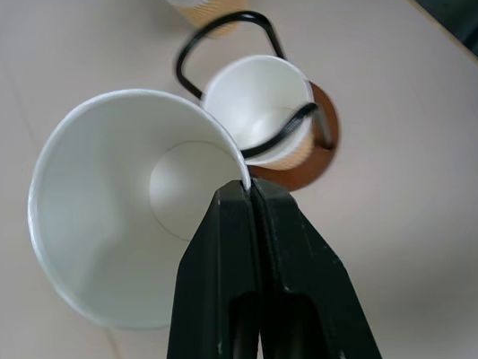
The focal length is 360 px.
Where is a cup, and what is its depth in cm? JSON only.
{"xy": [131, 170], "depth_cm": 14.8}
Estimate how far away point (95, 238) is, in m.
0.12
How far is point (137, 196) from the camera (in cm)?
15.6
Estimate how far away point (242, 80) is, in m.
0.24
